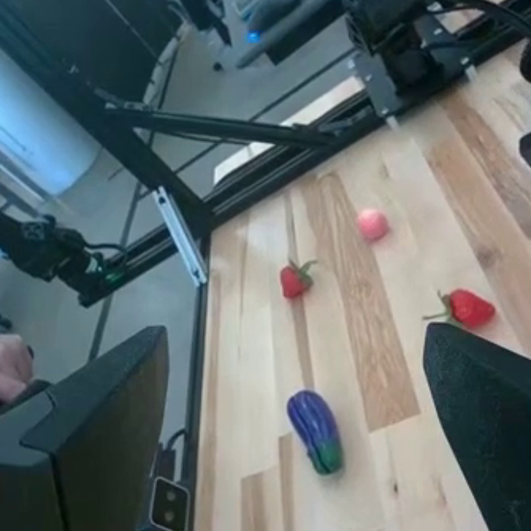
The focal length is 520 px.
The gripper's remaining advance to be level with the small red strawberry at <471, 309> is 26.5 cm.
To bring the tool in line with the small red strawberry at <471, 309>, nudge it right.
